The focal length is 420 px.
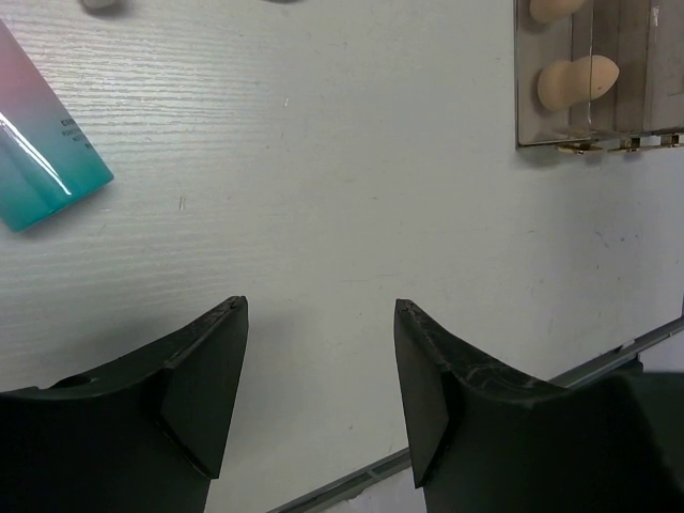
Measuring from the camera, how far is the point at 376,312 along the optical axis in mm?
295

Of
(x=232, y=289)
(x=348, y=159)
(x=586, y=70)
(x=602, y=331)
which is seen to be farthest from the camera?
(x=602, y=331)

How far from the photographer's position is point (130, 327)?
0.213 m

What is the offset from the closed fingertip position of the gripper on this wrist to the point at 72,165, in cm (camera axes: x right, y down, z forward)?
(-9.5, -5.3, 1.0)

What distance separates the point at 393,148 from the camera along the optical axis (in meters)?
0.285

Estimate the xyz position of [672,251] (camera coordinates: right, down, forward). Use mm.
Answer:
(438, -11, 536)

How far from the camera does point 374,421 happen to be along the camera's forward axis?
30.8 centimetres

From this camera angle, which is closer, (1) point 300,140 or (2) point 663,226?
(1) point 300,140

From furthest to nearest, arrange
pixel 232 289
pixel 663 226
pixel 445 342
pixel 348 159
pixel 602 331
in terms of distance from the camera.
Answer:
pixel 663 226, pixel 602 331, pixel 348 159, pixel 232 289, pixel 445 342

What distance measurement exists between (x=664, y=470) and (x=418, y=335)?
74 millimetres

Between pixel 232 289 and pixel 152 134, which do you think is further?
pixel 232 289

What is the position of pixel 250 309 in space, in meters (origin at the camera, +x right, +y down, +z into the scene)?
(-0.049, 0.029, 0.246)

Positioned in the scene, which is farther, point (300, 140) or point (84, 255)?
point (300, 140)

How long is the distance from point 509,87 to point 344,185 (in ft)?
0.584

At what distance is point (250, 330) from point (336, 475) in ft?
0.429

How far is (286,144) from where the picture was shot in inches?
9.62

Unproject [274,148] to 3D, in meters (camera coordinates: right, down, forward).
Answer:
(-0.034, -0.065, 0.241)

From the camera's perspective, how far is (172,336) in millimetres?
104

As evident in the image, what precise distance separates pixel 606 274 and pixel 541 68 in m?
0.241

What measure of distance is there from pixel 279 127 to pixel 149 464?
202 mm

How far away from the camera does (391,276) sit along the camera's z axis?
0.298 metres

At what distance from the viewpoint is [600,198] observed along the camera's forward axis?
429 mm

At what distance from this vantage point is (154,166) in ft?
0.687

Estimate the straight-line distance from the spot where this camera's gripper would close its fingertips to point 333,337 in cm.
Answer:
13.5

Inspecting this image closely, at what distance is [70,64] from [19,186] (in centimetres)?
7.0

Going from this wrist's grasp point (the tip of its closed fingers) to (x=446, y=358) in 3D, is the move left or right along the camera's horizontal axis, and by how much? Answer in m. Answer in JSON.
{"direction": "right", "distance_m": 0.029}

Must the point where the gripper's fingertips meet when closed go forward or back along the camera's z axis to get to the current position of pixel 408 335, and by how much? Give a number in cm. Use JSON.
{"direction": "back", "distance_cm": 3.4}
